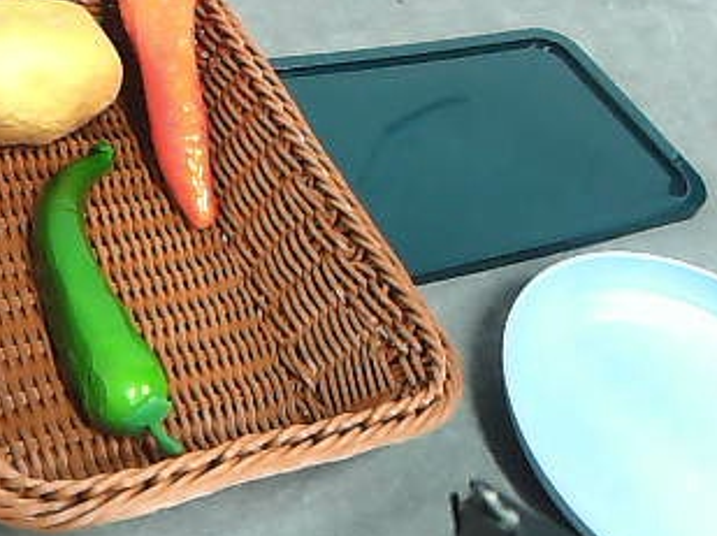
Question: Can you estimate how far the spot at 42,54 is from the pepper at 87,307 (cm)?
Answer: About 11.7 cm.

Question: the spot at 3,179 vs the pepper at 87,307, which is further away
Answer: The spot at 3,179.

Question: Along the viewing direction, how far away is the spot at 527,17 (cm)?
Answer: About 72.7 cm.

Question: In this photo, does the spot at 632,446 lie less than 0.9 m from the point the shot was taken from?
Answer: Yes.

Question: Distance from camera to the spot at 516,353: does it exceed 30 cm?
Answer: Yes.

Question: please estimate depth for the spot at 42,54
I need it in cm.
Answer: About 43.3 cm.

